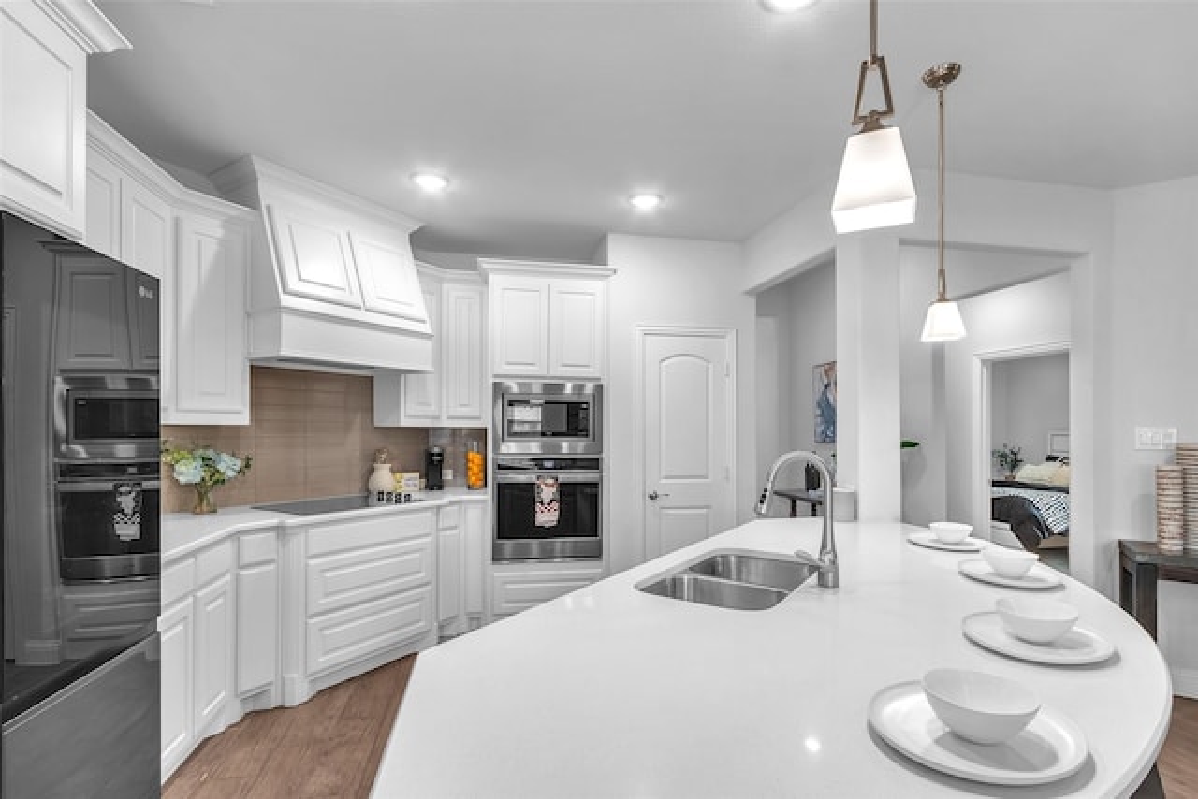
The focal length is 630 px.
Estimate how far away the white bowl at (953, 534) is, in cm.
212.4
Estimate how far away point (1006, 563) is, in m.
1.672
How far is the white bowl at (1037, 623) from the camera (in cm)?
119.6
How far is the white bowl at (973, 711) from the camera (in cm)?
83.8
